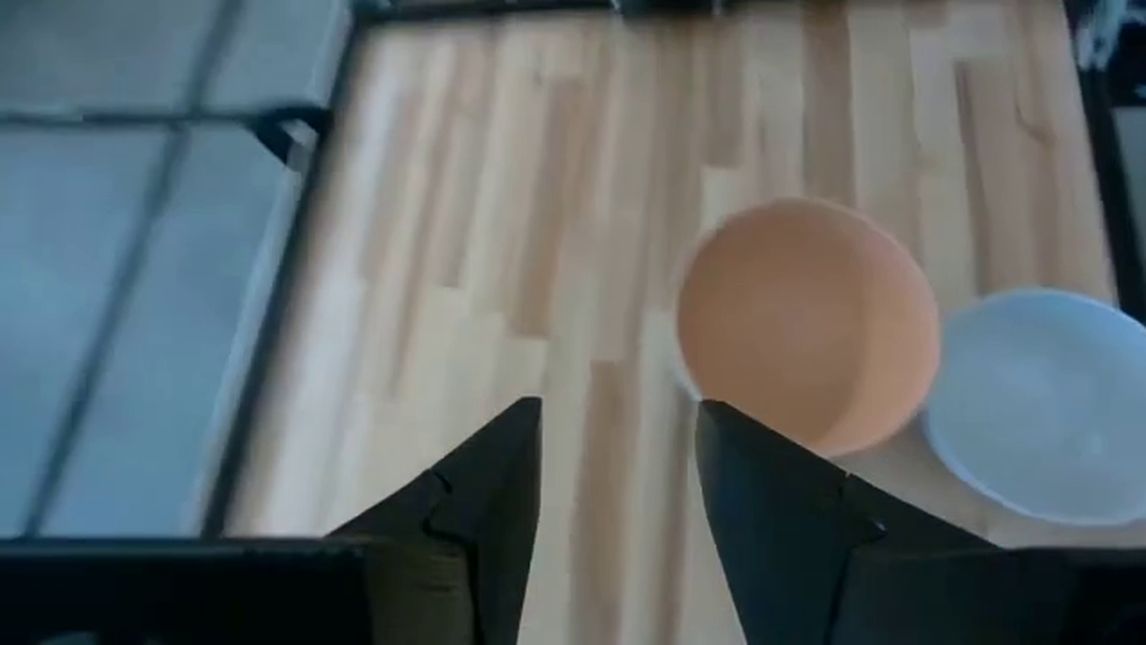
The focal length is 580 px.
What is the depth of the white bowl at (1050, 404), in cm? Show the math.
True span ≈ 14.9 cm
Edge pixels: (1034, 291), (1034, 516)
Span in the image = 516 - 291 = 225 px
Depth = focal length · true span / span in the image = 580 · 14.9 / 225 = 38.4 cm
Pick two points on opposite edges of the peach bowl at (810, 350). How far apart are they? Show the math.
True span ≈ 14.5 cm
Edge pixels: (691, 262), (932, 379)
Span in the image = √((932 - 691)² + (379 - 262)²) = 268 px
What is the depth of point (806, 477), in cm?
7.4
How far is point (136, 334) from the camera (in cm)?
171.8
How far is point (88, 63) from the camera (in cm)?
216.9
